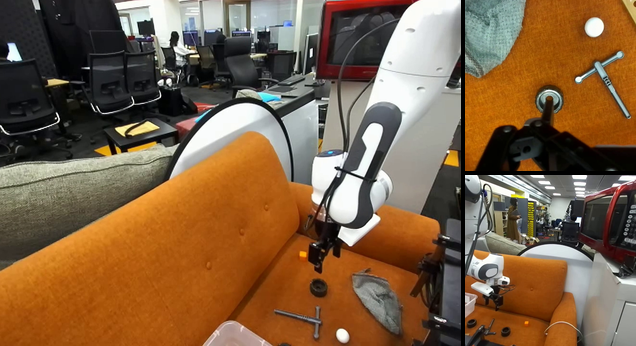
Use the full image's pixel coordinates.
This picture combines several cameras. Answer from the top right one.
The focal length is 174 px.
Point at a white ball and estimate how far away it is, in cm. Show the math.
Position in the image: (594, 27)
Endpoints: (594, 17), (594, 37)
Size in the image = 37 - 17 = 20 px
True size: about 3.6 cm
Distance from the camera = focal length * true size / size in the image = 174 * 3.6 / 20 = 31.3 cm
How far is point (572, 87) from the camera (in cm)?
37.6
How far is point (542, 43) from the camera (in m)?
0.35
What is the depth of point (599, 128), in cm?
40.4
